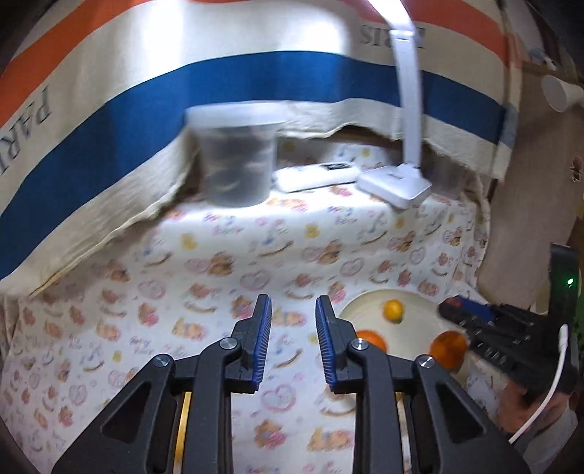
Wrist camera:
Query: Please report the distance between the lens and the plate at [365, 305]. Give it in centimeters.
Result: 29 centimeters
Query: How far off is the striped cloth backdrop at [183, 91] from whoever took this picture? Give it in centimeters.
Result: 16 centimeters
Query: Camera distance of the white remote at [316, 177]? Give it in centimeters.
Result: 28 centimeters
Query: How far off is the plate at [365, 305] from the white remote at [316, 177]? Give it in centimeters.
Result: 19 centimeters
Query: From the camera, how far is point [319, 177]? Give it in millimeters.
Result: 278 millimeters
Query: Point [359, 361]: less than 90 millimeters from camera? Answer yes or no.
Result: yes
